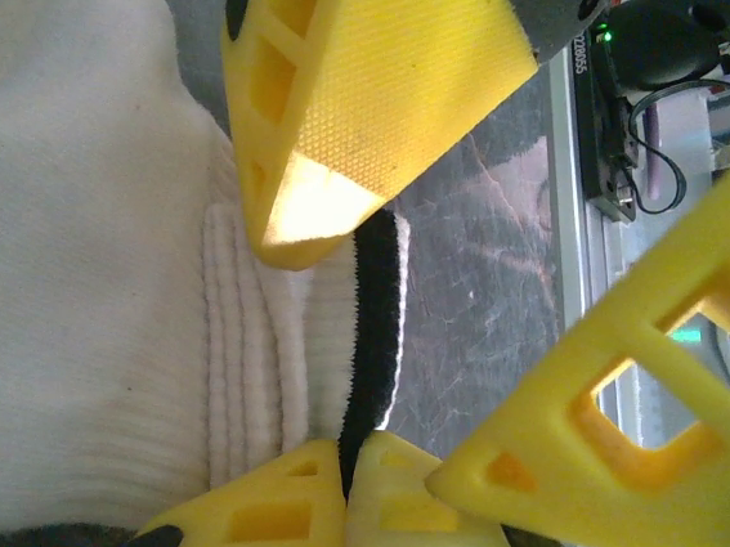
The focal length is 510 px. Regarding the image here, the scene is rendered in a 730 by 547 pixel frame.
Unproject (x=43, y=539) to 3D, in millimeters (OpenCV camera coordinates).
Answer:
(-48, 40, 74)

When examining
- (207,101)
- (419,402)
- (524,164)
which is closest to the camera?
(207,101)

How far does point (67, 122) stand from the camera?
73 mm

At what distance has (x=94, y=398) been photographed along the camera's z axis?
72 millimetres

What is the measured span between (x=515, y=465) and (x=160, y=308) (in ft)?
0.193

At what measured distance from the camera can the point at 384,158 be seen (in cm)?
8.6

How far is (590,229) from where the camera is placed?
28.9 centimetres

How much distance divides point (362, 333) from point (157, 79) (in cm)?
5.9

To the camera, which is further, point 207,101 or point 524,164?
point 524,164

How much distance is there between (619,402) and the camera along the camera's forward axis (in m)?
0.287

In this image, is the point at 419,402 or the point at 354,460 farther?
the point at 419,402

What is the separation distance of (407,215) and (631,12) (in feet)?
0.779

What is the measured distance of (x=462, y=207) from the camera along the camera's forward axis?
183mm

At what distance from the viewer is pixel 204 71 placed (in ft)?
0.350

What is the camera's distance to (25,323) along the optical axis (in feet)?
0.218

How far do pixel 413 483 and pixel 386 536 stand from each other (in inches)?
0.53

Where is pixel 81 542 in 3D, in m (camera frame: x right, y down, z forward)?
(-0.045, 0.042, 0.077)
